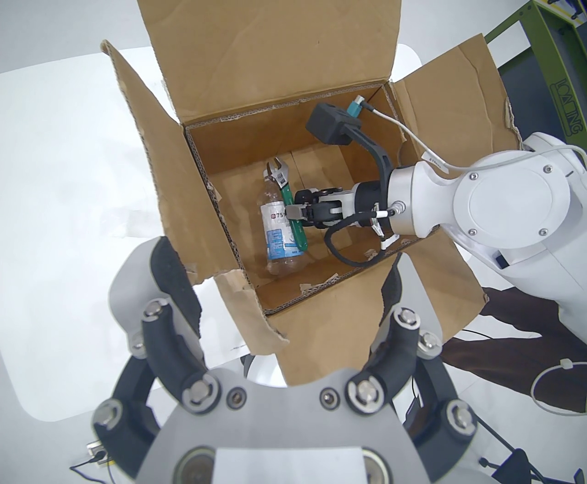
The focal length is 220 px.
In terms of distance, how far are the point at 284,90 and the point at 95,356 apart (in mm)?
478

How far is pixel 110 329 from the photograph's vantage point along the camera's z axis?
337mm

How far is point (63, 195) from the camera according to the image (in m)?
0.328

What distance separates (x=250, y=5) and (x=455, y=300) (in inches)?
15.73

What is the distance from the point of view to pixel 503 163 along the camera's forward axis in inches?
5.94

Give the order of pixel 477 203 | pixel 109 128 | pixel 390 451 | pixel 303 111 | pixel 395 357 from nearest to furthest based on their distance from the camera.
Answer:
1. pixel 390 451
2. pixel 395 357
3. pixel 477 203
4. pixel 303 111
5. pixel 109 128

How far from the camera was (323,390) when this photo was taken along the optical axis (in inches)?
2.28

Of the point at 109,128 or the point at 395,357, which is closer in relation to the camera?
the point at 395,357

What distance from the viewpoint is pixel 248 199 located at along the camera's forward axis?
0.408m

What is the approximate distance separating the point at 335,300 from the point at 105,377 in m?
0.384

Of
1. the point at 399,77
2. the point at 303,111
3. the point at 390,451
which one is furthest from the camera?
the point at 399,77

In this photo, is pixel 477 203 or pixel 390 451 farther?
pixel 477 203

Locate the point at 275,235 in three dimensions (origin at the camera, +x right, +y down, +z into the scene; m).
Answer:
(-0.015, -0.013, 0.349)

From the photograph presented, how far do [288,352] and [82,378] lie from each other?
0.350 meters

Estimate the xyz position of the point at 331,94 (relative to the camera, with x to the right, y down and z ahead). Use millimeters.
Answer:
(63, -201, 288)

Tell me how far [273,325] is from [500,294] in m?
1.040

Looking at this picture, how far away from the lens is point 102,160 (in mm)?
347

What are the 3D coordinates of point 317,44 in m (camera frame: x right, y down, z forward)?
(0.036, -0.227, 0.239)

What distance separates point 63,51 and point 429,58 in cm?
212.3

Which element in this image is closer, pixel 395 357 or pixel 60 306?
pixel 395 357

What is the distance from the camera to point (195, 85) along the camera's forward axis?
21.8 cm

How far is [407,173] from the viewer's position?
215 millimetres

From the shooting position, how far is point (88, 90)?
0.344 metres
